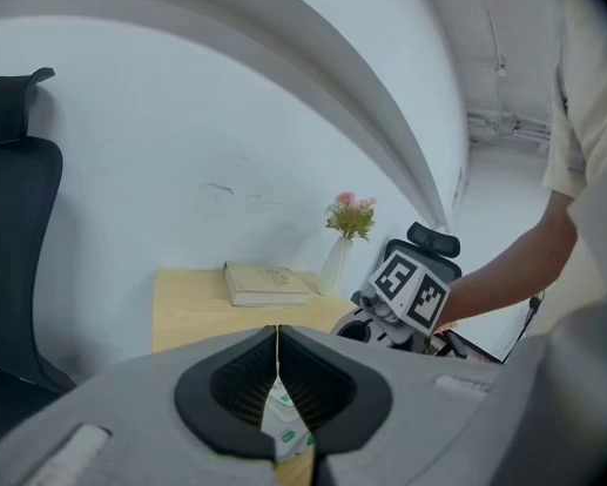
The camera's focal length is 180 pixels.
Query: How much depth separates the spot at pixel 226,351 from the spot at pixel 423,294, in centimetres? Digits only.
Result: 11.4
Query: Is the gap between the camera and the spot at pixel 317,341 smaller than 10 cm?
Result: yes
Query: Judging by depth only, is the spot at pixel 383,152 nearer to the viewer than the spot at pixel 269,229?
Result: no
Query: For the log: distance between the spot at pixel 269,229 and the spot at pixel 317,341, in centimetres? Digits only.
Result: 52.1
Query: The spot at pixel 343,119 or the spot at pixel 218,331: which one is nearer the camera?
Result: spot at pixel 218,331
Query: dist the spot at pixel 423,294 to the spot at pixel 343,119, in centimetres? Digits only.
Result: 70.0
